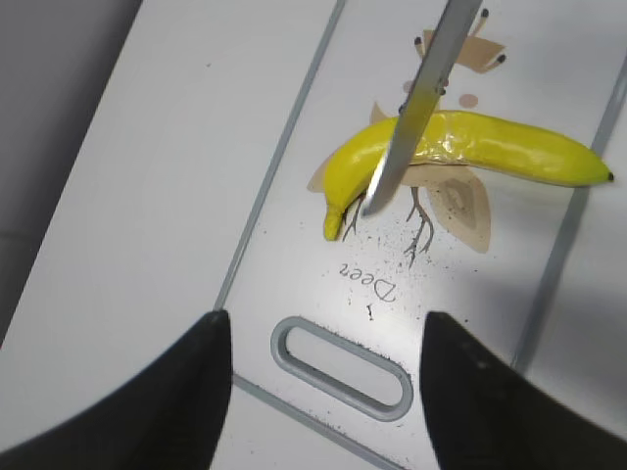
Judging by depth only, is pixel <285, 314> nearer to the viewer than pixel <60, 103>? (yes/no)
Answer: yes
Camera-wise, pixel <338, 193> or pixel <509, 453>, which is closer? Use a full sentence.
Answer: Of pixel <338, 193> and pixel <509, 453>, the one in front from the camera's view is pixel <509, 453>.
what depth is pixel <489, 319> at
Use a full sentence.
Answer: In camera coordinates, pixel <489, 319> has a depth of 31.5 cm.
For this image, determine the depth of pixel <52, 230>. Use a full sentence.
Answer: Seen from the camera, pixel <52, 230> lies at a depth of 46.9 cm.
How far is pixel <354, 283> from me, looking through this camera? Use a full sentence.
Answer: From the lens, pixel <354, 283> is about 34.9 cm away.
